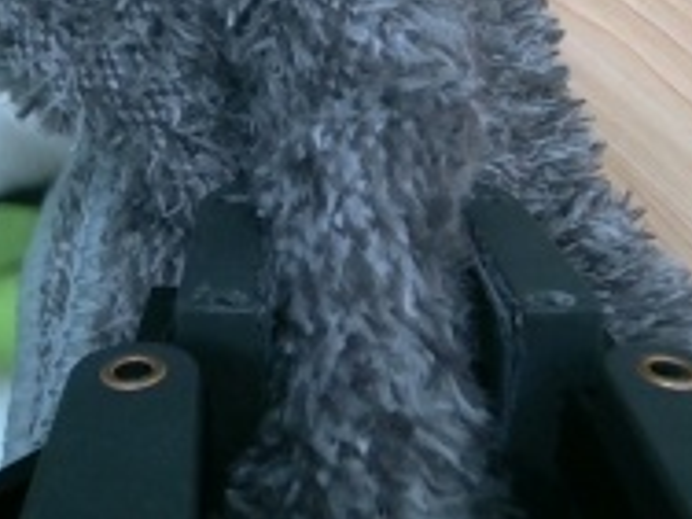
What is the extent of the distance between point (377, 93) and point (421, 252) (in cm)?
1.8

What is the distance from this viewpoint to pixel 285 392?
79 mm

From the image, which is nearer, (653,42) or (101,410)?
(101,410)

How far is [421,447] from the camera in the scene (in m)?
0.075

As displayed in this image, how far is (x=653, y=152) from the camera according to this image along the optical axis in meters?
0.253

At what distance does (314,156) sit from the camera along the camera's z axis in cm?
8.5

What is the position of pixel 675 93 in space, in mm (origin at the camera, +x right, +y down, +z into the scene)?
(106, -54, 262)

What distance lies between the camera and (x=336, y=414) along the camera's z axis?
7.6 centimetres

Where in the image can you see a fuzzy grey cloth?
(322,90)

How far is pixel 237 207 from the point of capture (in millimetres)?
93

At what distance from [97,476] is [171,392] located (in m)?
0.011

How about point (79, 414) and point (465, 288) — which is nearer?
point (79, 414)

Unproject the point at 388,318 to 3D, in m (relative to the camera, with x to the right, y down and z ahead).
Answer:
(0.004, 0.006, 0.079)

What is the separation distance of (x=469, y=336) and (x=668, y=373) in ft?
0.062

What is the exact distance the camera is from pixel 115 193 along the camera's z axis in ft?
0.320

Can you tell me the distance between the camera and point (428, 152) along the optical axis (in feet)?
0.285

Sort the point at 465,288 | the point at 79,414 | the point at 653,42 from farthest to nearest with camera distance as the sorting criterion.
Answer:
the point at 653,42, the point at 465,288, the point at 79,414

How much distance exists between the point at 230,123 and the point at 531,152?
0.048 m
